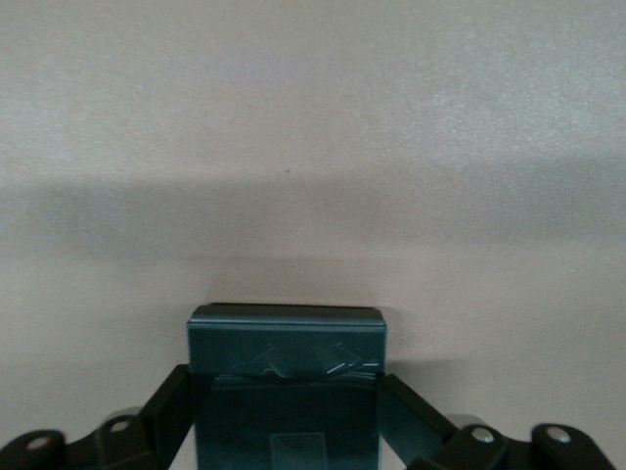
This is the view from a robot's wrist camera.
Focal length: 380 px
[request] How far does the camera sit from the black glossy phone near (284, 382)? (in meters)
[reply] Maybe 0.133 meters.
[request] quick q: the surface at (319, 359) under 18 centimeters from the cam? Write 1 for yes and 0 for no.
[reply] 1
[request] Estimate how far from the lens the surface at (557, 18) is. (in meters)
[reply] Depth: 0.123 meters.
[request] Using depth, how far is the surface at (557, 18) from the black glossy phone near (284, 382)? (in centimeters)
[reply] I get 15.3 centimeters.
